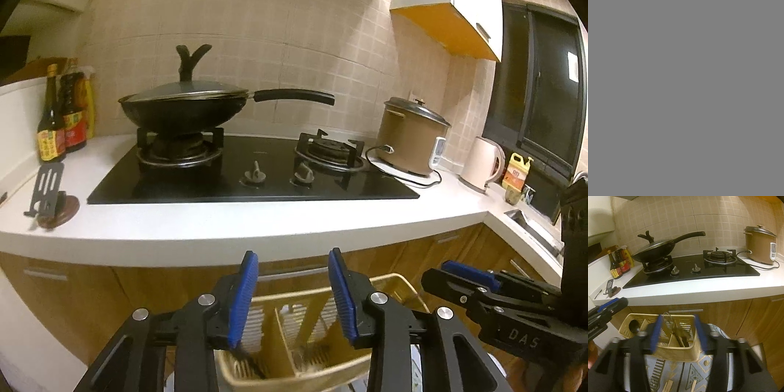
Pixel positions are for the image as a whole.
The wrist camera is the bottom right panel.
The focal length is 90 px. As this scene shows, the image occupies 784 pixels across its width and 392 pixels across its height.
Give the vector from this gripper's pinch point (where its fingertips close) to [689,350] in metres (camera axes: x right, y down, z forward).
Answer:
(0.017, 0.062, 0.012)

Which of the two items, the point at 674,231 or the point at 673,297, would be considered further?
the point at 674,231

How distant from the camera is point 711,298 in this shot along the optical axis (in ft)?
1.052

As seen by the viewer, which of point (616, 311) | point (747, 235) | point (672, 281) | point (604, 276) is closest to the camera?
point (616, 311)

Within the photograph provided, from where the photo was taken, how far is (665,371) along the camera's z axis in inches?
7.95

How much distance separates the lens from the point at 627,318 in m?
0.212

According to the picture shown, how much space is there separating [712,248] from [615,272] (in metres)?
0.878

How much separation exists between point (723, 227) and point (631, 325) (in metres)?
0.914

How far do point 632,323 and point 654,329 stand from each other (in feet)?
0.618

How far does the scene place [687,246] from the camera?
75.2cm

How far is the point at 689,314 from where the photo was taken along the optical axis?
394 millimetres

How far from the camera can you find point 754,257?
471 millimetres

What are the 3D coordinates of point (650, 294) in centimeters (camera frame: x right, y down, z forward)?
(-14.0, 0.1, 34.6)

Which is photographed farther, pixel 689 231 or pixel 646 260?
pixel 689 231

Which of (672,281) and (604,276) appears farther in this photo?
(604,276)

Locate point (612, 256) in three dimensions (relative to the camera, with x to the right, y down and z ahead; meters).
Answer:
(-0.623, -0.326, 0.563)

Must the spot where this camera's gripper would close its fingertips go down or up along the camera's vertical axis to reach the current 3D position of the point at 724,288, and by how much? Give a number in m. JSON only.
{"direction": "up", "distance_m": 0.057}

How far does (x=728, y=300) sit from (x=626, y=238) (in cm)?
104.9

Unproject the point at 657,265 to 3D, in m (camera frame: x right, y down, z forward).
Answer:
(-0.181, -0.184, 0.549)

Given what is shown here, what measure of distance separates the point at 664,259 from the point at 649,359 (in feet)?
1.884

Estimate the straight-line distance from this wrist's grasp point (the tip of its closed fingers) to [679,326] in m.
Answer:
0.089

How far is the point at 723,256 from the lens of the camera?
482 millimetres

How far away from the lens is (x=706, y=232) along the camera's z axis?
0.663 metres

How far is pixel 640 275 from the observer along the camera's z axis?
55.0cm

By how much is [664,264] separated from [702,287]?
1.175 ft

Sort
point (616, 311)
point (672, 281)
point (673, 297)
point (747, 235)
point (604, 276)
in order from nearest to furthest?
1. point (616, 311)
2. point (673, 297)
3. point (672, 281)
4. point (747, 235)
5. point (604, 276)

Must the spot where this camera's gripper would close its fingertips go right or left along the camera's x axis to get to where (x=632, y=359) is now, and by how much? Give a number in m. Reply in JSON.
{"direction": "left", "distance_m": 0.027}
